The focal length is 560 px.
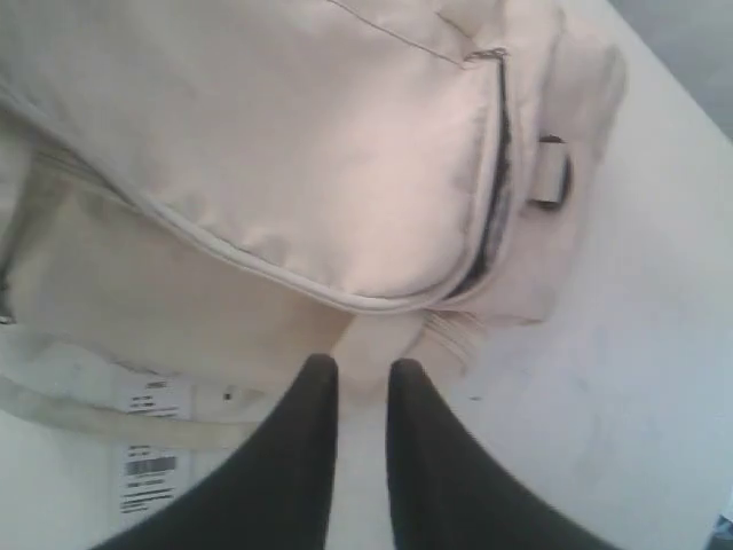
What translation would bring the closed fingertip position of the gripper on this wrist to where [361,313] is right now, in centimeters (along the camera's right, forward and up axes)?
(-0.1, 17.6, -0.1)

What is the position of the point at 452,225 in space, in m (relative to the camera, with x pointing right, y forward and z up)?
(0.050, 0.321, 0.014)

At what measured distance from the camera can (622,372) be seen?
0.515 m

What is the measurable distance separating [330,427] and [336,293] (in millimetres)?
195

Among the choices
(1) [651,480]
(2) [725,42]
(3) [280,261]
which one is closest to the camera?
(3) [280,261]

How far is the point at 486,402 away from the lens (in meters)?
0.465

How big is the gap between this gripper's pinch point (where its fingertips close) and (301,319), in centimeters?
23.2

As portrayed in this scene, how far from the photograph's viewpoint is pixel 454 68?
0.432 meters

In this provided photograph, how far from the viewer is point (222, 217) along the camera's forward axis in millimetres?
296

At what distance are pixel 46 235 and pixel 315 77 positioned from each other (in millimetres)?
203

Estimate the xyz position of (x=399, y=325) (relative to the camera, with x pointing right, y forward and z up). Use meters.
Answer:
(0.020, 0.333, -0.045)

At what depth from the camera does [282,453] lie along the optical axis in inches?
3.11

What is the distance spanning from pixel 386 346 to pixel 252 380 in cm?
8.9

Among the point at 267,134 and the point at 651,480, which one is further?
the point at 651,480

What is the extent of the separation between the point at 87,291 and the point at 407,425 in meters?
0.274

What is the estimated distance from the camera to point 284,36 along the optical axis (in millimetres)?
397

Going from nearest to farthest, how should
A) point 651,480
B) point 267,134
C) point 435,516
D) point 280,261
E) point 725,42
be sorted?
point 435,516
point 280,261
point 267,134
point 651,480
point 725,42

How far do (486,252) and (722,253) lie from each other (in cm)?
40.8

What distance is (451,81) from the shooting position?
42.5cm

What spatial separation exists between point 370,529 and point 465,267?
223 mm

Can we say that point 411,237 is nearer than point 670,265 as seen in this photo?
Yes

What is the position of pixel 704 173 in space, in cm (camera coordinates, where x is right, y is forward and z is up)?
(36.6, 61.4, 8.2)

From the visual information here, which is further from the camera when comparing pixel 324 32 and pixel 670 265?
pixel 670 265

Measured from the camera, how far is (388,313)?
0.303 metres

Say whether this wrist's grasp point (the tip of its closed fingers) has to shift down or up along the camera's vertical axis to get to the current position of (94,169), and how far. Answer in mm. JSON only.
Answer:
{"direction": "up", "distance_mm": 73}

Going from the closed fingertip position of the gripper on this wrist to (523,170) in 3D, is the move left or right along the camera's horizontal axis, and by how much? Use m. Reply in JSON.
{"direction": "right", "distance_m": 0.097}

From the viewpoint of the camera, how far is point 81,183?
0.294 metres
